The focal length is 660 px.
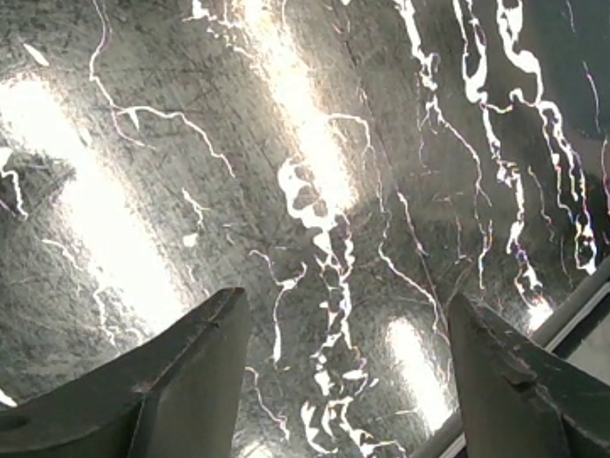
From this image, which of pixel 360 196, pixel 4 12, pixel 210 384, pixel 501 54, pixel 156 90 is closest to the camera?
pixel 210 384

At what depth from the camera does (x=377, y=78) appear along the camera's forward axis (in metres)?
0.33

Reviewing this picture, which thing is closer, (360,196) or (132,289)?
(132,289)

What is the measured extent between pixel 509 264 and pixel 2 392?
11.61 inches

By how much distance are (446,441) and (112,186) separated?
268 mm

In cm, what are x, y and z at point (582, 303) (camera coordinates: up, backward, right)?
(-5.5, -47.4, 20.6)

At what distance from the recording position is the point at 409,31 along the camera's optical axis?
0.34 meters

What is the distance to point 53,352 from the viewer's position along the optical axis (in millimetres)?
269

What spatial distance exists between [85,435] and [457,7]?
1.103ft

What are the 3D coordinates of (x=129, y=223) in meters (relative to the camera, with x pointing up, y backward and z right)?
(0.002, -0.277, -0.072)

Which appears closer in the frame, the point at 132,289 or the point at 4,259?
the point at 4,259

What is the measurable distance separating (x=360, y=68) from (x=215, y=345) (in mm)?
236

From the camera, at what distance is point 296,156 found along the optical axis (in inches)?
12.40

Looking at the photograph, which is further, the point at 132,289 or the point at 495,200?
the point at 495,200

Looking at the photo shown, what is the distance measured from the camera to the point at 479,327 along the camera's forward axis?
0.12 metres

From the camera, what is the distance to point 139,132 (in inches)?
10.73

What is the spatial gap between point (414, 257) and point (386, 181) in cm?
5.0

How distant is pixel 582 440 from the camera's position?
0.07 m

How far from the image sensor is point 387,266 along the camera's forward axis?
1.178 feet

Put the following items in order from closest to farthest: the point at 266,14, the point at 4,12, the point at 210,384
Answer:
the point at 210,384, the point at 4,12, the point at 266,14

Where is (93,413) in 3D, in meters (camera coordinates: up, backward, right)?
(-0.022, -0.079, -0.025)

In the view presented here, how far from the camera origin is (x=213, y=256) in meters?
0.30

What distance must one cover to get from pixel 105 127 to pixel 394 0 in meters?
0.16
